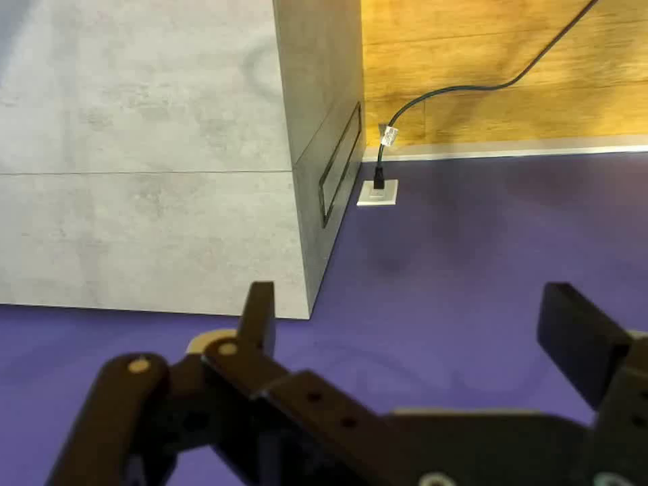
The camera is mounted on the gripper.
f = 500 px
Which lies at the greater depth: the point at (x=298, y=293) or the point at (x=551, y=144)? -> point at (x=551, y=144)
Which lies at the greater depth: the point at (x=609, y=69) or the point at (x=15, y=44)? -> point at (x=609, y=69)
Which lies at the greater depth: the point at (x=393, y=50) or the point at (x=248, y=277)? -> point at (x=393, y=50)
